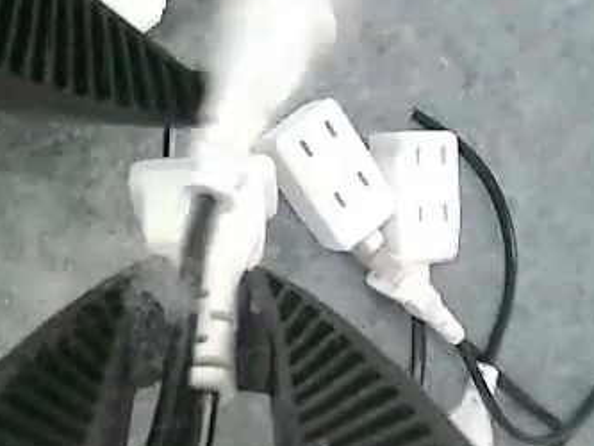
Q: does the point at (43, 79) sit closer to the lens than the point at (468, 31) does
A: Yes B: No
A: A: Yes
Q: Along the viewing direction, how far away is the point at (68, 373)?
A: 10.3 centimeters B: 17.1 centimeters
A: A: 10.3 centimeters
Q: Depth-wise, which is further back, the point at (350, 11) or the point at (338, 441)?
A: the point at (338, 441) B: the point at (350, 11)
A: B: the point at (350, 11)
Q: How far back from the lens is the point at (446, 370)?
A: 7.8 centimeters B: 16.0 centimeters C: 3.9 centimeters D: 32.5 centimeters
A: D: 32.5 centimeters
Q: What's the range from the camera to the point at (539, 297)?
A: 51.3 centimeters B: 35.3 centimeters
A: B: 35.3 centimeters
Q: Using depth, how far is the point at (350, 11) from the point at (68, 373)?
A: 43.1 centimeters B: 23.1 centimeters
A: B: 23.1 centimeters
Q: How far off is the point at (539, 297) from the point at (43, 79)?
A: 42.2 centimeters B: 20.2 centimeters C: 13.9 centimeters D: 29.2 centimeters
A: D: 29.2 centimeters
